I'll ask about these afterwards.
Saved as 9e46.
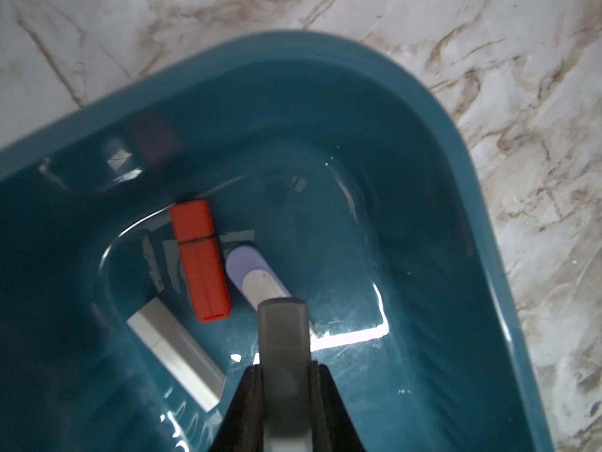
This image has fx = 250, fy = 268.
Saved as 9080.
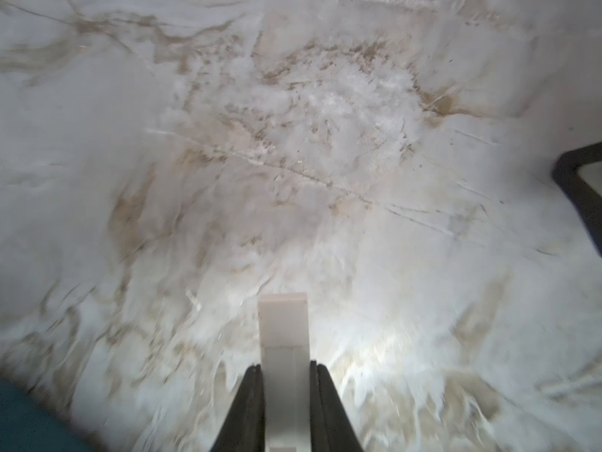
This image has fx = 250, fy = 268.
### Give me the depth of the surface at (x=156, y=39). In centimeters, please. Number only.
16.5

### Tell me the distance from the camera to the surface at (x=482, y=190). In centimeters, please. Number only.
17.8

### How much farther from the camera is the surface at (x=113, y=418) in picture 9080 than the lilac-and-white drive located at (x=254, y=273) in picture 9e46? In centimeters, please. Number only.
5.1

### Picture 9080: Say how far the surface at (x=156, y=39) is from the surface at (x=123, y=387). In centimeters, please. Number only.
22.5

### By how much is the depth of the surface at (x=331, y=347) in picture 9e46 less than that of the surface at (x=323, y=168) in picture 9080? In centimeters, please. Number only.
3.9

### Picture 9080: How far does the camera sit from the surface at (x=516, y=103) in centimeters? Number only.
17.7

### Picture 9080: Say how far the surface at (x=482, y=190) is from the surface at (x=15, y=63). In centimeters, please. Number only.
32.4

